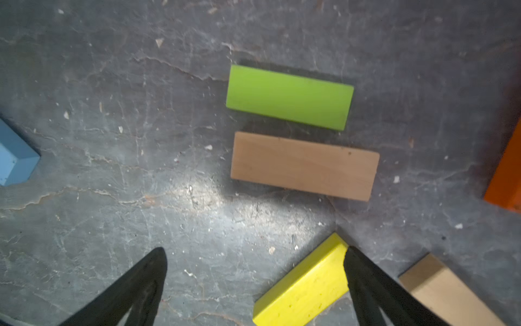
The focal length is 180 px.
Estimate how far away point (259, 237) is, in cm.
14.7
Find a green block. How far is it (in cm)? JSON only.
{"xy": [289, 97], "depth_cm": 11.5}
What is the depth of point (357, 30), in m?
0.12
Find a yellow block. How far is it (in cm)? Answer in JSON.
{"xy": [301, 284], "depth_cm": 13.3}
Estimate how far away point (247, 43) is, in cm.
12.4
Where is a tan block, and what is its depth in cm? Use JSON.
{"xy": [304, 166], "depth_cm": 11.9}
